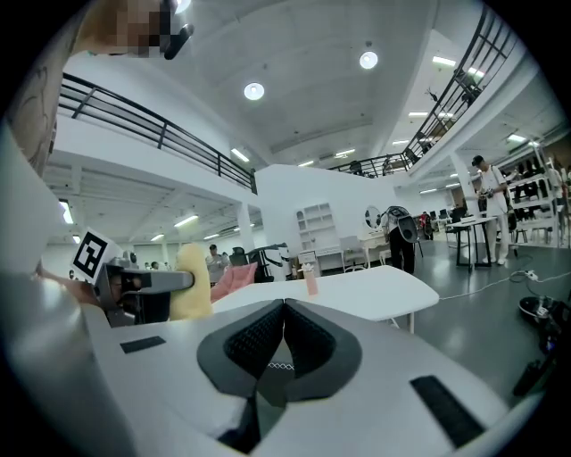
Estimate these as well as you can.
The cloth at (198, 302) is less than 10 centimeters from camera, true?
no
